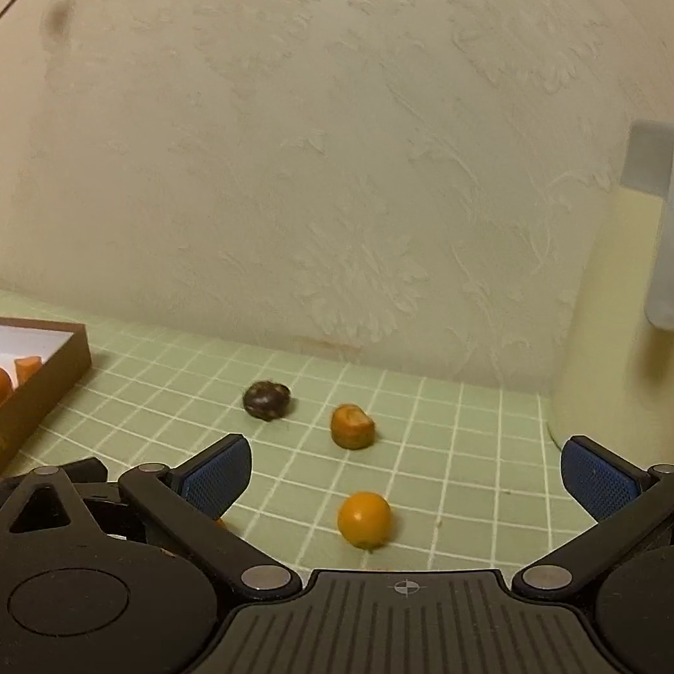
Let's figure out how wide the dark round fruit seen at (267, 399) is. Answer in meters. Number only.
0.040
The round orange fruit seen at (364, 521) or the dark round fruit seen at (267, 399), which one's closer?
round orange fruit
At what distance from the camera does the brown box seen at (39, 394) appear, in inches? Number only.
12.5
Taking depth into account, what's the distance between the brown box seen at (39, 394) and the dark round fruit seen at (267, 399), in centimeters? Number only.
20.8
